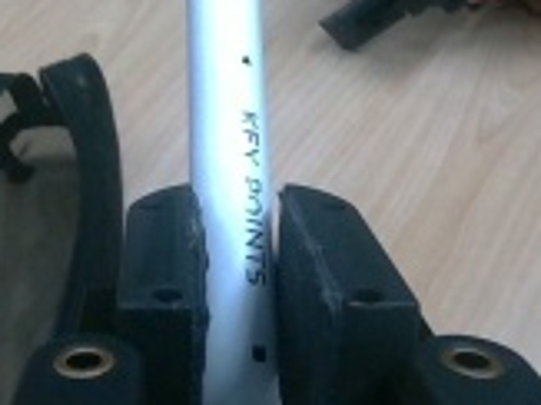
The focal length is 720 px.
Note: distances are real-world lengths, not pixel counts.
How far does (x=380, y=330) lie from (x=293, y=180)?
276 mm

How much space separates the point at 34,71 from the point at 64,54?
0.067 ft

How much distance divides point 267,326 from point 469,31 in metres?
0.364

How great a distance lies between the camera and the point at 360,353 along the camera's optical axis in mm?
79

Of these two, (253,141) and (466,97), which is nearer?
(253,141)

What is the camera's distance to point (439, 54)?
415 mm

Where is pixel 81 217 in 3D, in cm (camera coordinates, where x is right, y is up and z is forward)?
(-6.3, -0.5, 23.5)

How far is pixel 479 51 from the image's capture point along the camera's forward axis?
417mm

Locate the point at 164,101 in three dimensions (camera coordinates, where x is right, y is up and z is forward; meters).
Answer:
(-0.058, 0.054, 0.386)

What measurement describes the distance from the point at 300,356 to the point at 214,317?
14 millimetres

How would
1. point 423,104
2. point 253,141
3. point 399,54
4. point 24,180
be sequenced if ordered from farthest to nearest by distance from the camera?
point 399,54 > point 423,104 > point 24,180 > point 253,141

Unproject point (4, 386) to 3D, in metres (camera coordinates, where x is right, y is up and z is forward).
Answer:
(-0.107, -0.074, 0.277)

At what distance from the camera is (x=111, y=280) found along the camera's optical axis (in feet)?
0.754

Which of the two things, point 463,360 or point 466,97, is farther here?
point 466,97

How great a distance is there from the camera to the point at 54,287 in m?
0.308

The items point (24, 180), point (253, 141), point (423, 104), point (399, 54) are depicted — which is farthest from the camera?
point (399, 54)

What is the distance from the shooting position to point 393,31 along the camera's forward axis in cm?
42.7

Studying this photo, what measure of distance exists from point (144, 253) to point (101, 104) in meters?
0.223

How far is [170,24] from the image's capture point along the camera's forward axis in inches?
16.82

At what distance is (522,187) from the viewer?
35.5 cm

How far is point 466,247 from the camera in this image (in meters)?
0.332

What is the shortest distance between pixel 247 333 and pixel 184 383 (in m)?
0.021

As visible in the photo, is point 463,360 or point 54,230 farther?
point 54,230
